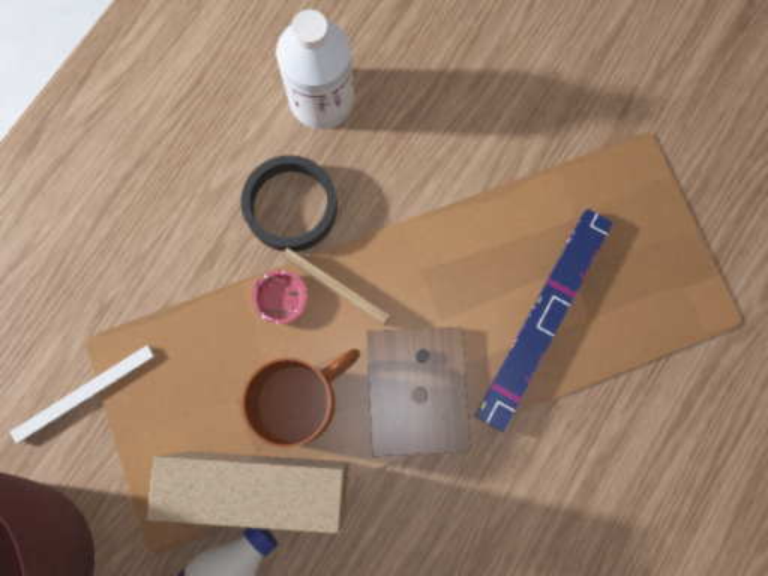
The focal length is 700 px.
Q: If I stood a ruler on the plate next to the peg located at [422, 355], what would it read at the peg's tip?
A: 8 mm.
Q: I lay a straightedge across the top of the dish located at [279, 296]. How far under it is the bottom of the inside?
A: 12 mm.
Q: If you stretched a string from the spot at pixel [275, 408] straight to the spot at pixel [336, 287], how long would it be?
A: 129 mm.
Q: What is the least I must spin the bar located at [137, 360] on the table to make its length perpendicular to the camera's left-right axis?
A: 54 degrees.
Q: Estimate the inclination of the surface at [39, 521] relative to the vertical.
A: 6 degrees.
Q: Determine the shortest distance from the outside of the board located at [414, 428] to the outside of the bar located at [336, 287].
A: 6 mm.
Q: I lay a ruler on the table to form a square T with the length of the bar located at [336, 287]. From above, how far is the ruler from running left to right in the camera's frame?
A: 59 degrees.
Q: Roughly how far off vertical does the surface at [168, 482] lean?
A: 90 degrees.
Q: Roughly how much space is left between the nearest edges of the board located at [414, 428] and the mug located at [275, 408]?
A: 17 mm.
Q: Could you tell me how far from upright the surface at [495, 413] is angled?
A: 90 degrees.
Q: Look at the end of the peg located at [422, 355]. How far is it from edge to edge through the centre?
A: 13 mm.
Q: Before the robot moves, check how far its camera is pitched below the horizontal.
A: 79 degrees.
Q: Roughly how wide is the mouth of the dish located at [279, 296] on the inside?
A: 45 mm.
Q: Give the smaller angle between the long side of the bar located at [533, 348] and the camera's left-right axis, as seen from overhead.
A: 60 degrees.
